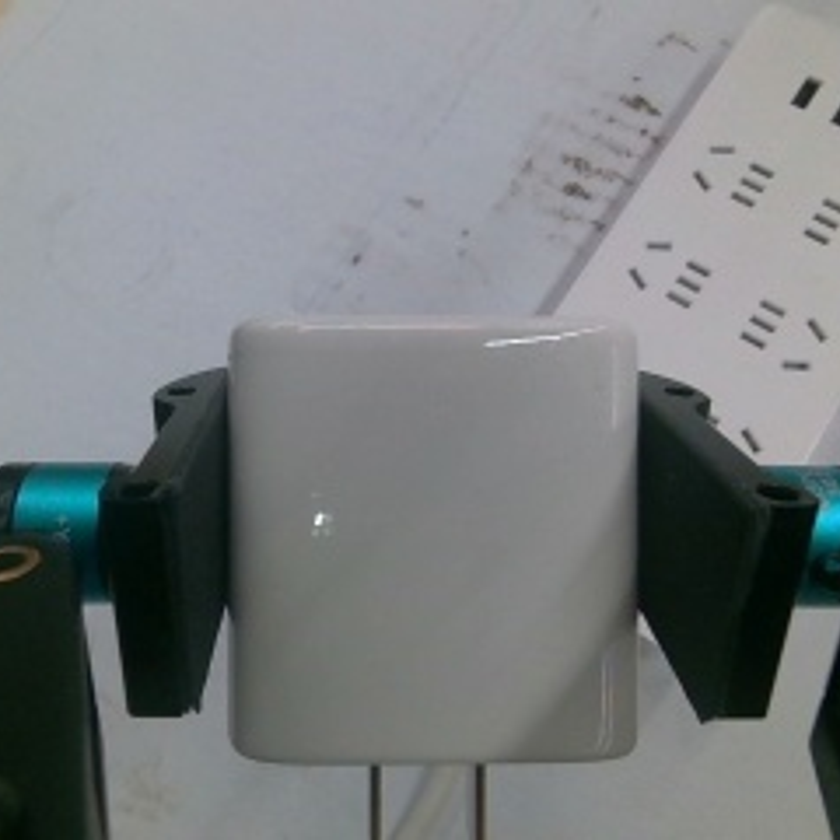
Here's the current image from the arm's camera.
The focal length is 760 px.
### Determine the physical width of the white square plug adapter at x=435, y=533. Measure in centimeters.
Just about 4.7 cm.

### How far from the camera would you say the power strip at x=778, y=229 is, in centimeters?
Around 24.0 cm.

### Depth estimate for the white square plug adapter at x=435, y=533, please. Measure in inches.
Looks like 3.5 in.

